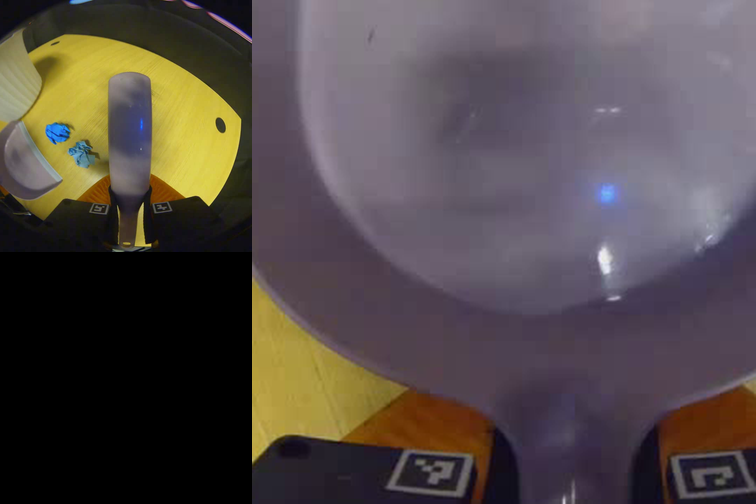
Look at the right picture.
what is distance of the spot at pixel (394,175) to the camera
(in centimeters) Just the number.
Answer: 15.7
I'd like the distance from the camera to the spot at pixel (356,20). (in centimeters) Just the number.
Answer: 14.8
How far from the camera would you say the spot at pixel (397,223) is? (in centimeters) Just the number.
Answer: 15.7
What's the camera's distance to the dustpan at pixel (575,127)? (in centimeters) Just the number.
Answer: 14.9
